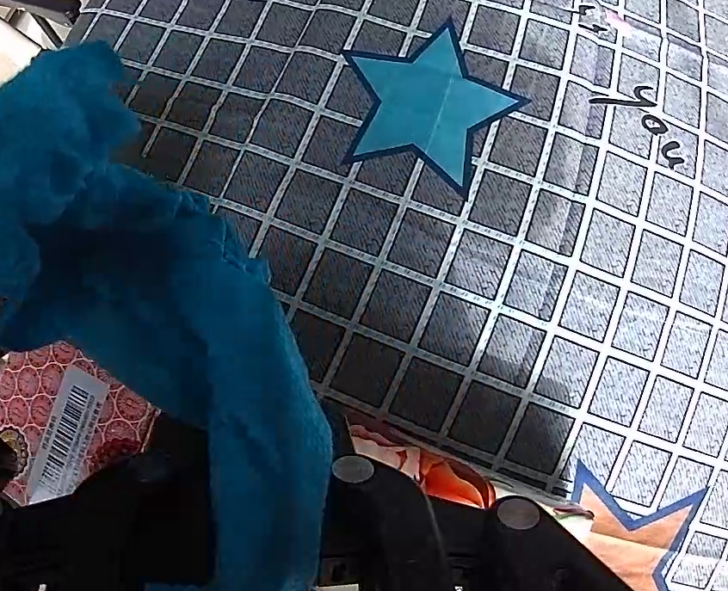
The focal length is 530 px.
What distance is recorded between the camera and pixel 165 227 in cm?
8.8

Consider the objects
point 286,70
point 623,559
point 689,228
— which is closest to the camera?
point 623,559

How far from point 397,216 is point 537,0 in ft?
0.691

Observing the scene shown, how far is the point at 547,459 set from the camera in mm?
303

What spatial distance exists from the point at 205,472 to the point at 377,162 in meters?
0.288

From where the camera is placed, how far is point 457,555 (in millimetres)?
76

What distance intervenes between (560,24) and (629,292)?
0.197 m

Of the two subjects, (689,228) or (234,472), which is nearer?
(234,472)

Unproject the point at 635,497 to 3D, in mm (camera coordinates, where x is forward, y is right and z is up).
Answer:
(292, 179, -131)

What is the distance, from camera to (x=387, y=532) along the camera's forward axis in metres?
0.072

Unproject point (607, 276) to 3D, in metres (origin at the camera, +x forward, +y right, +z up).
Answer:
(0.316, 0.158, 0.008)

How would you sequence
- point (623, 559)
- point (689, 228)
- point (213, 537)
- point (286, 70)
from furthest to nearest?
point (286, 70), point (689, 228), point (623, 559), point (213, 537)

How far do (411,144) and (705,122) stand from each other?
230mm

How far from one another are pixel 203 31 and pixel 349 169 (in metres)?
0.174

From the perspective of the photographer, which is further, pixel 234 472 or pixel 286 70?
pixel 286 70

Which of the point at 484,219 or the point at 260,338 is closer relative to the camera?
the point at 260,338

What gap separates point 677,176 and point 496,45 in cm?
16.1

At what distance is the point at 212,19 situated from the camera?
373 millimetres

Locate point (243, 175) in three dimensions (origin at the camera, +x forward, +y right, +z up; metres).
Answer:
(0.344, -0.081, 0.080)

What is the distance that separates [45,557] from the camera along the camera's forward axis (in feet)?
0.202

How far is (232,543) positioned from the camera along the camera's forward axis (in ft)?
0.245

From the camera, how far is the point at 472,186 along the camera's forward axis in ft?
1.095

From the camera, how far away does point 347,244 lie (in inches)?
13.22
